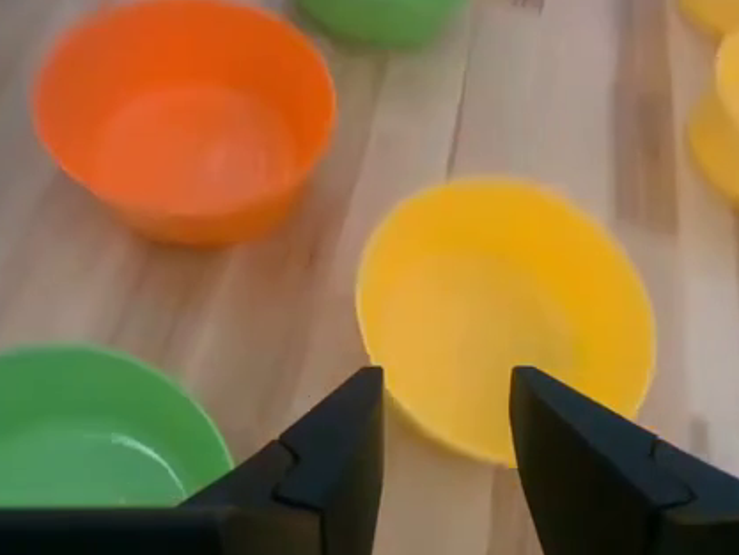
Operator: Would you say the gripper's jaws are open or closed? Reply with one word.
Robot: Open
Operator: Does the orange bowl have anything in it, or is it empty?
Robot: The orange bowl is empty.
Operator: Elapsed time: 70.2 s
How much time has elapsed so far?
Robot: 70.2 s
Operator: camera to the orange bowl seen at (183, 132) distance pls
Measure in inches. Just the number.
Robot: 11.4
Operator: How far from the camera would you say pixel (85, 101) is in inches? Just the number.
Robot: 10.6
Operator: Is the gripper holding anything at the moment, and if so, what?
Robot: Nothing between its jaws
